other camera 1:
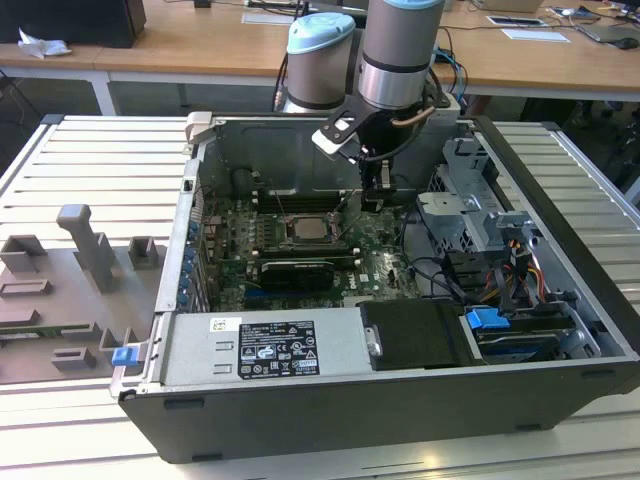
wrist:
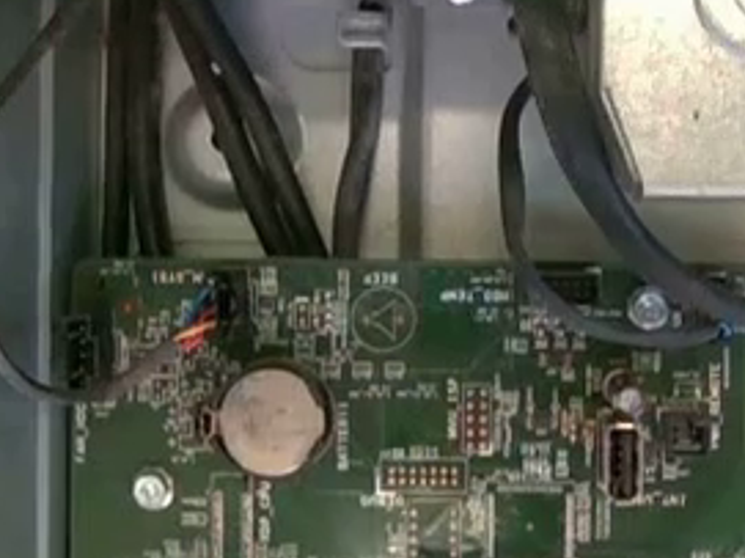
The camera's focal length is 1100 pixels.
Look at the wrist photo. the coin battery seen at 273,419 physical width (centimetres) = 2
